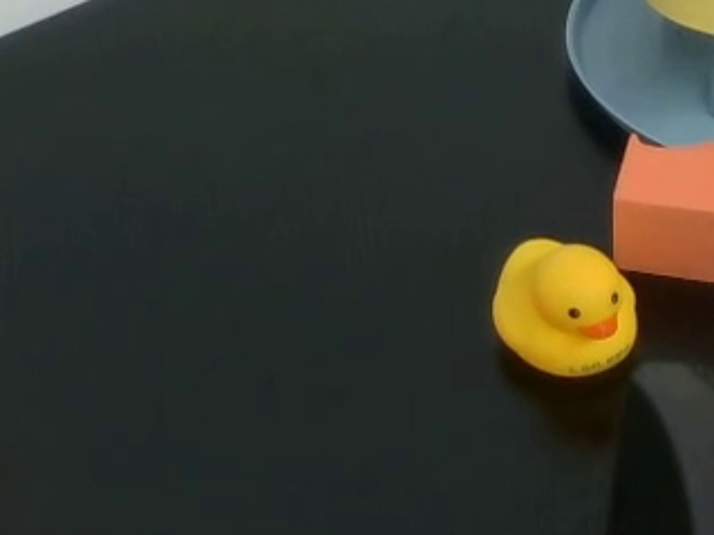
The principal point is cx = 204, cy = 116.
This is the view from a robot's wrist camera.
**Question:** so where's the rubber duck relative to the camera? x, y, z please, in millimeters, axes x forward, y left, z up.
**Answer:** (442, -117, -61)

